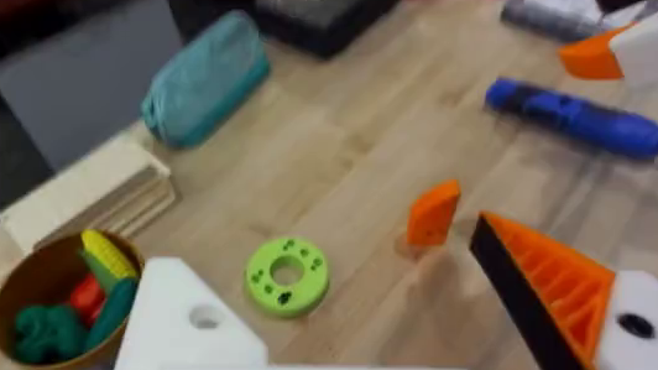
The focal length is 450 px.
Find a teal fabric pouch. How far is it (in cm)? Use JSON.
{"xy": [207, 81], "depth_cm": 63.9}
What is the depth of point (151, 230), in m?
0.564
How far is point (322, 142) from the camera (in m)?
0.625
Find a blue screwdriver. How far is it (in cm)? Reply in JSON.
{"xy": [619, 130], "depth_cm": 52.5}
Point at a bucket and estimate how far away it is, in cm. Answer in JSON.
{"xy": [41, 282], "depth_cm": 45.2}
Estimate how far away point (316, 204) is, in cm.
55.9
